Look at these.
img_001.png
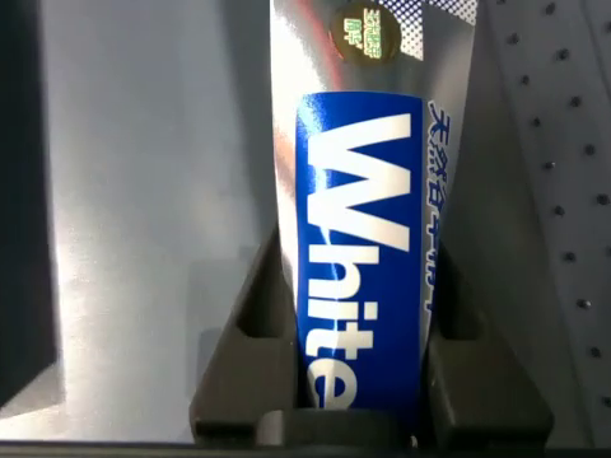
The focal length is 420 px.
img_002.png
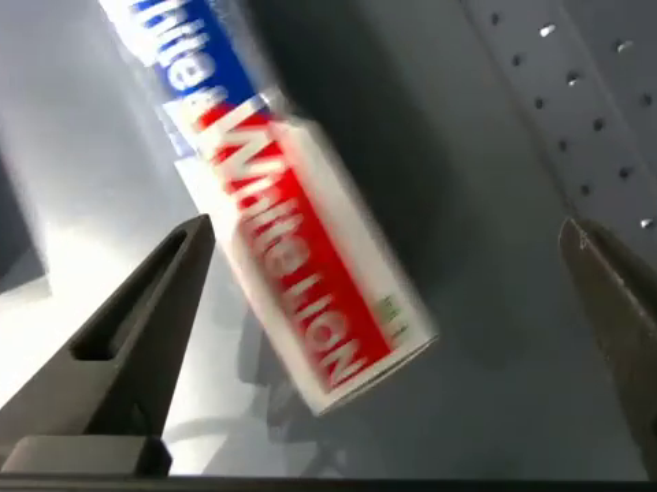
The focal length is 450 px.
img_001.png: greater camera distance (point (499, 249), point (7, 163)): point (499, 249)
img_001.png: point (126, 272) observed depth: 157mm
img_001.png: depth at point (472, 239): 225mm
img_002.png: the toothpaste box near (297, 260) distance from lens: 144mm
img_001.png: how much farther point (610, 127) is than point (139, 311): 47mm
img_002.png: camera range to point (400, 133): 225mm
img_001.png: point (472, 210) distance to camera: 230mm
